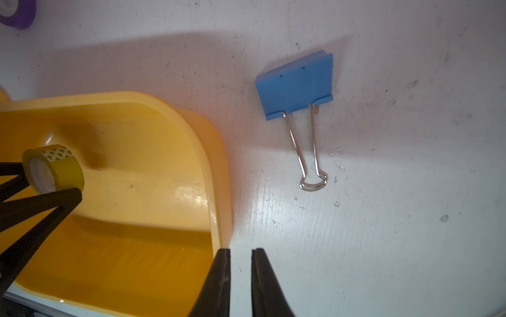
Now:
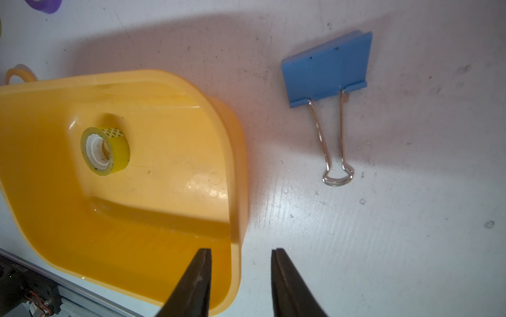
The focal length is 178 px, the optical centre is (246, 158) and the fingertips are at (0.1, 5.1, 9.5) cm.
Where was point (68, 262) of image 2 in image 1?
[45, 286]
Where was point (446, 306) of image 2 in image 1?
[415, 295]
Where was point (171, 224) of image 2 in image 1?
[156, 237]
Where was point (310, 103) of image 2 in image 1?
[284, 115]
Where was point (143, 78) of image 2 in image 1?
[120, 98]
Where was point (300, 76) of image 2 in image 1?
[273, 92]
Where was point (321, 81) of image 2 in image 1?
[292, 96]
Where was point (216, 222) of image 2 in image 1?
[200, 232]
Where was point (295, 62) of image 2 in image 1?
[267, 80]
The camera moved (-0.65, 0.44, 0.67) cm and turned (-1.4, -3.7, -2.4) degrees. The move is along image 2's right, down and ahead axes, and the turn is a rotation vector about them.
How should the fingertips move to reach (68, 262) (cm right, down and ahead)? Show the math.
In image 1: (45, 286)
Lens distortion: small
Without the rotation = (45, 286) rotated by (1.4, 3.7, 2.4) degrees = (68, 264)
Parallax in y = 264 − 262 = 2 px, too small to triangulate
Depth ≈ 18.3 cm
Right of the camera ≈ -18.4 cm
Down from the camera ≈ 10.1 cm
From the fingertips = (right, down, depth) − fingertips = (-18.4, 10.1, 18.3) − (0.1, 5.1, 9.5) = (-18.5, 5.0, 8.8) cm
Between the fingers? no
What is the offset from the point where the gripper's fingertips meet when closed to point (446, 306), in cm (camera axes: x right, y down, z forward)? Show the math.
In image 1: (415, 295)
Lens distortion: small, but non-square pixels can throw off triangulation
Depth ≈ 14.5 cm
Right of the camera ≈ 16.4 cm
Down from the camera ≈ 11.2 cm
From the fingertips = (right, down, depth) − fingertips = (16.4, 11.2, 14.5) − (0.1, 5.1, 9.5) = (16.3, 6.1, 5.0) cm
Between the fingers? no
